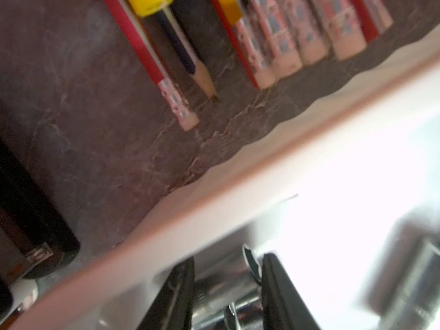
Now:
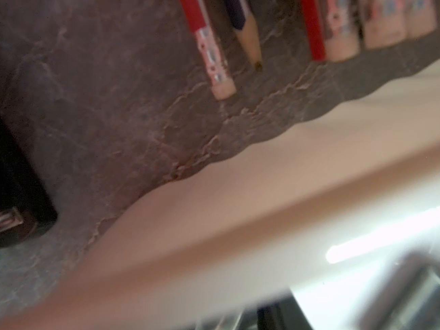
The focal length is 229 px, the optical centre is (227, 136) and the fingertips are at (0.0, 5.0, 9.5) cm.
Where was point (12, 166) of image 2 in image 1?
[39, 210]
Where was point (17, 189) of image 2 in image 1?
[45, 228]
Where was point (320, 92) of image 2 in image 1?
[276, 106]
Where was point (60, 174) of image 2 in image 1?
[77, 210]
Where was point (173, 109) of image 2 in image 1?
[157, 142]
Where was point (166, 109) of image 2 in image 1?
[152, 143]
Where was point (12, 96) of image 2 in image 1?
[33, 154]
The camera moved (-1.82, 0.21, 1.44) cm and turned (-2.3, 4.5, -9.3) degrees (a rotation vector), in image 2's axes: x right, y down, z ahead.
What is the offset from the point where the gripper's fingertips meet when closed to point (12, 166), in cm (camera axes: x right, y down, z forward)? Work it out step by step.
In image 1: (39, 210)
Lens distortion: small, but non-square pixels can throw off triangulation
Depth ≈ 8.2 cm
Right of the camera = (x - centre x) · depth / focal length = (12 - 227) · 8.2 / 229 = -7.7 cm
Down from the camera = (y - centre y) · depth / focal length = (166 - 136) · 8.2 / 229 = 1.1 cm
Offset = (right, down, depth) - fingertips = (-7.7, 1.1, 8.2) - (0.0, 5.0, 9.5) = (-7.7, -3.9, -1.3) cm
Would closing now pinch that exact spot? no
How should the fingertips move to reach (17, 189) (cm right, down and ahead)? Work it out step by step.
In image 1: (45, 228)
Lens distortion: small
With the camera's turn undone = (45, 228) rotated by (2.3, -4.5, 9.3) degrees = (4, 190)
Parallax in x = 4 - 17 = -13 px
Pixels from centre = 4 - 227 = -223 px
Depth = (focal length · move right - pixels from centre · move ahead) / parallax = (229 · (-1.82) - (-223) · 1.44) / (-13) = (-416.78 - (-321.12)) / (-13) = -95.66 / (-13) = 7.4 cm
Right of the camera = (x - centre x) · depth / focal length = (17 - 227) · 7.4 / 229 = -6.8 cm
Down from the camera = (y - centre y) · depth / focal length = (189 - 136) · 7.4 / 229 = 1.7 cm
Offset = (right, down, depth) - fingertips = (-6.8, 1.7, 7.4) - (0.0, 5.0, 9.5) = (-6.8, -3.3, -2.1) cm
Would closing now pinch that exact spot? no
